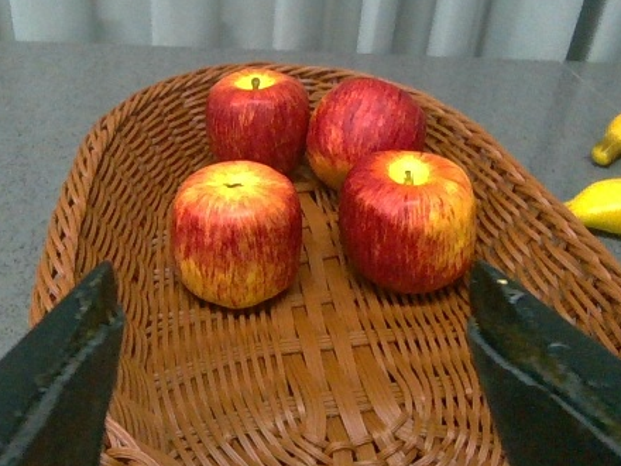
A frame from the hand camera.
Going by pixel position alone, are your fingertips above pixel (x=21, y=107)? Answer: No.
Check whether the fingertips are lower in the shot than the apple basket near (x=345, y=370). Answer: No.
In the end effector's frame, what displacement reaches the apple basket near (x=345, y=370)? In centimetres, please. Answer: 4.2 cm right, 14.2 cm down, 9.2 cm forward.
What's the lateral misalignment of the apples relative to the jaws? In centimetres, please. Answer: 0.7 cm left.
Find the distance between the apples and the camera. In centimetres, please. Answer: 25.0 cm.
